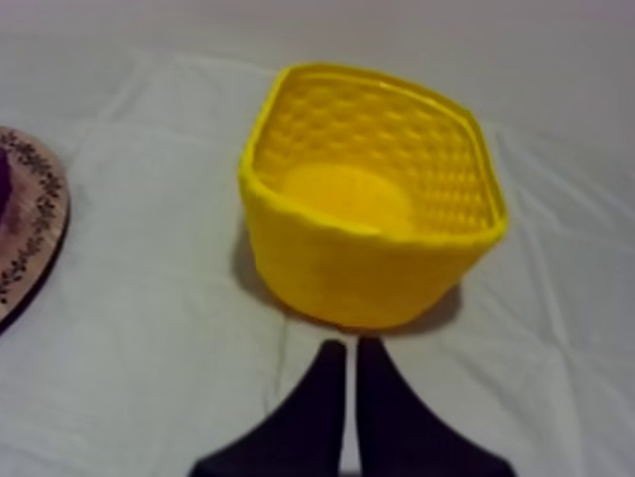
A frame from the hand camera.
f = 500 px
As far as I can tell, point <173, 423> is 11.0 inches from the camera.
Of point <444, 102> and point <404, 322>, nearest the camera position is point <404, 322>.
The additional distance from the camera to point <488, 97>, beyond point <382, 213>, is 7.2 inches.
Of point <426, 22> and point <437, 357>, the one with the larger depth is point <426, 22>.
distance from point <404, 322> to point <488, 97> is roughly 16.4 inches
